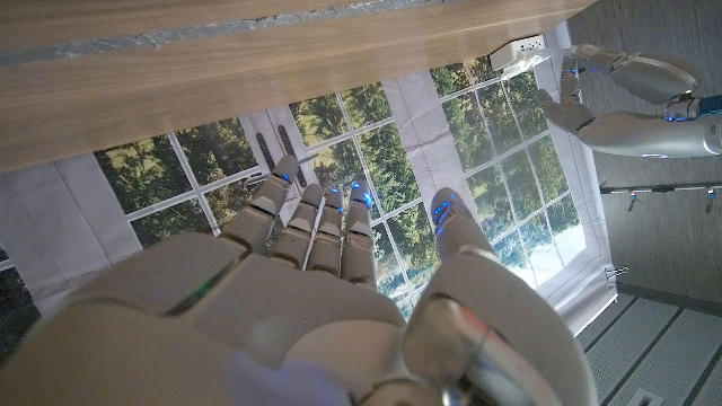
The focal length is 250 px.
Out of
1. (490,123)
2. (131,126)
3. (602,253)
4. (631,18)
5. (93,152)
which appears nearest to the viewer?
(131,126)

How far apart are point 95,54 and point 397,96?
0.522 metres

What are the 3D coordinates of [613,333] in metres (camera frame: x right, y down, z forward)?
(1.467, 0.664, 1.498)

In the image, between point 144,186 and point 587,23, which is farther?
point 587,23

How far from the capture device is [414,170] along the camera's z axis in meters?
0.633

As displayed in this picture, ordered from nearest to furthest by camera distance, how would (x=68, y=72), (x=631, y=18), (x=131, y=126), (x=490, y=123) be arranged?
(x=68, y=72)
(x=131, y=126)
(x=490, y=123)
(x=631, y=18)

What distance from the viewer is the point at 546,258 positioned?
794mm

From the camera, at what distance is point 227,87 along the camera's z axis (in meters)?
0.365

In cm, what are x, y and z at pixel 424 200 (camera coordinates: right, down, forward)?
(15.0, -2.8, 64.3)

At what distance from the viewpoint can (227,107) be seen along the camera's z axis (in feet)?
1.419

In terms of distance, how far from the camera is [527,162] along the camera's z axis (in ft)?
2.531

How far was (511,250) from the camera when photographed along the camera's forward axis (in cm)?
74.4

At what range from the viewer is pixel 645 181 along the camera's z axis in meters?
1.476

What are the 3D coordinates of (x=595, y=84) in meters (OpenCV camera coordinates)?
(1.365, -0.706, 1.504)

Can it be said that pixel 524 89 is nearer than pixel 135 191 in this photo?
No

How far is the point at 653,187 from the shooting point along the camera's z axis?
4.771 feet

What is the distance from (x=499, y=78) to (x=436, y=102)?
242 millimetres

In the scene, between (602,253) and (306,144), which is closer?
(306,144)

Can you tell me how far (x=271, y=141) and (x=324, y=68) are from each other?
0.580 ft

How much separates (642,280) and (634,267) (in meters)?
0.085

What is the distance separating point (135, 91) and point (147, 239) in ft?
0.835

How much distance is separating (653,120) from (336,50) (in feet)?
1.260

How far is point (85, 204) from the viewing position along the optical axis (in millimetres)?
413
